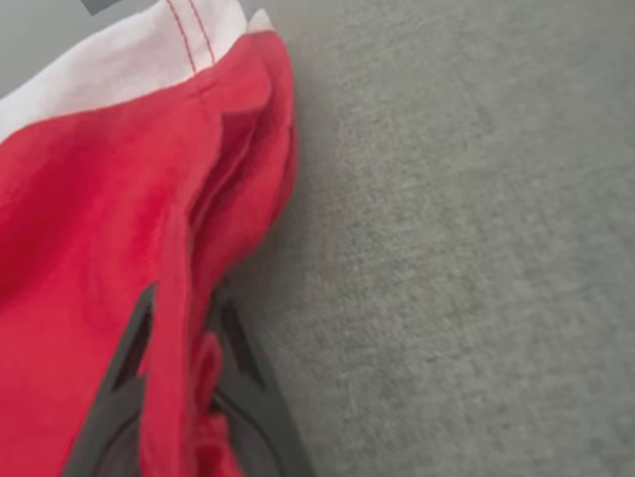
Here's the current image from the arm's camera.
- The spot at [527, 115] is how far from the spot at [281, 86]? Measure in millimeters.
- About 52 millimeters
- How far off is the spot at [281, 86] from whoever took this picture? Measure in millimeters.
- About 143 millimeters
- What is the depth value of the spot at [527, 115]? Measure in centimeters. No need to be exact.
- About 13 centimeters
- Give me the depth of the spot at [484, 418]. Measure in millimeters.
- About 97 millimeters
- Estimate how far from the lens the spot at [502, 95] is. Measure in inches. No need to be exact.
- About 6 inches
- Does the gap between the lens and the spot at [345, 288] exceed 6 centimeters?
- Yes
